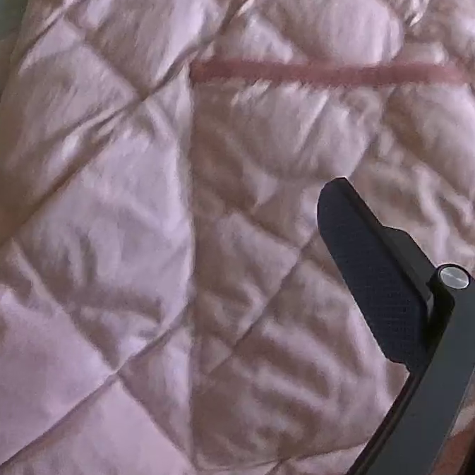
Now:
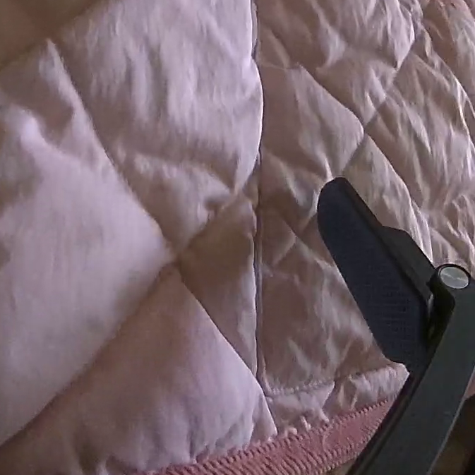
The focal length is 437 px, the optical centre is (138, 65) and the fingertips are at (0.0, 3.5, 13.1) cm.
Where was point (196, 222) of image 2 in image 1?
[131, 348]
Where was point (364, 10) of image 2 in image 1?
[292, 143]
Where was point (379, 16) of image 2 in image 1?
[313, 142]
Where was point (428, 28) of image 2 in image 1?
[389, 124]
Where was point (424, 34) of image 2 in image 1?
[382, 134]
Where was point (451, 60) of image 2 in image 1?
[418, 149]
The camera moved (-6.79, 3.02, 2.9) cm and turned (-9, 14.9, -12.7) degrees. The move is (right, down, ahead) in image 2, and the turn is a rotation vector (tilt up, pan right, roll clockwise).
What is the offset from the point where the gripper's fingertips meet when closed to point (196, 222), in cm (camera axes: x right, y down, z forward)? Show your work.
In image 1: (131, 348)
Lens distortion: large, but it mostly cancels out here
With the camera's turn undone = (131, 348) rotated by (9, -14.9, 12.7) degrees = (-34, 251)
Parallax in x = -34 - 196 = -230 px
Pixels from centre = -34 - 138 = -172 px
Depth = (focal length * move right - pixels from centre * move ahead) / parallax = (437 * (-6.79) - (-172) * 2.9) / (-230) = (-2967.23 - (-498.8)) / (-230) = -2468.43 / (-230) = 10.7 cm
Right of the camera ~ 1.5 cm
Down from the camera ~ 4.0 cm
Offset = (right, down, depth) - fingertips = (1.5, 4.0, 10.7) - (0.0, 3.5, 13.1) = (1.5, 0.5, -2.4) cm
Is that point where the fingertips would close? yes
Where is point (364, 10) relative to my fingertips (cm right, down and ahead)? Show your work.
In image 1: (292, 143)
Lens distortion: too large to triangulate
Depth ~ 13.9 cm
Right of the camera ~ 8.0 cm
Down from the camera ~ -1.9 cm
Offset = (right, down, depth) - fingertips = (8.0, -1.9, 13.9) - (0.0, 3.5, 13.1) = (8.0, -5.4, 0.8) cm
Is that point where the fingertips would close? no
